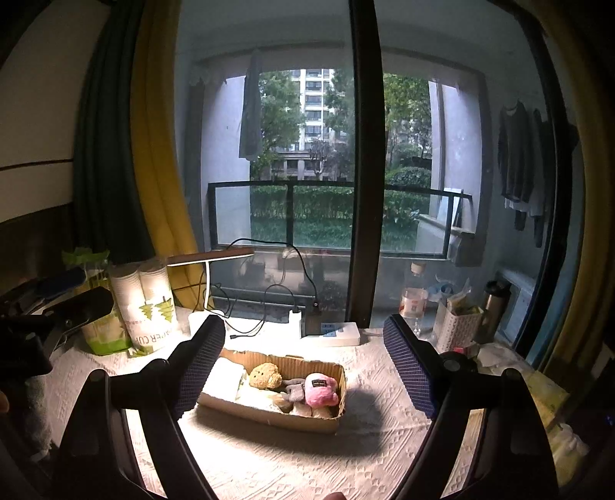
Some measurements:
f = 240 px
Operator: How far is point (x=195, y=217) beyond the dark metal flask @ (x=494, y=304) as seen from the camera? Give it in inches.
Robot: Just about 9.3 inches.
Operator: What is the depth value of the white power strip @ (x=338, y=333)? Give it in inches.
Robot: Maybe 22.2 inches.
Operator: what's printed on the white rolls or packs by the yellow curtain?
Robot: They have green tree-like shapes with green lettering under them.
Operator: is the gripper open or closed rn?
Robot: It's open, with the two jaws spread well apart.
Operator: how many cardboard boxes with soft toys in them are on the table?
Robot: There's one, a shallow open cardboard box.
